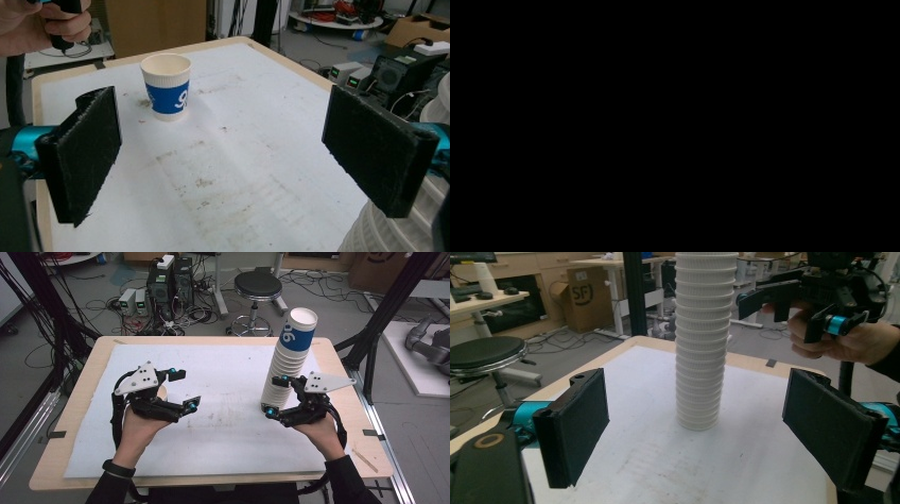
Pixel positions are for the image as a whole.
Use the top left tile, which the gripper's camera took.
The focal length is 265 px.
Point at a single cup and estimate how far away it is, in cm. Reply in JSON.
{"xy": [166, 86], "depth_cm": 39.5}
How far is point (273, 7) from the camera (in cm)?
145.4
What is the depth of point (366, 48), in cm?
262.0
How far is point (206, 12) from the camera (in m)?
2.188
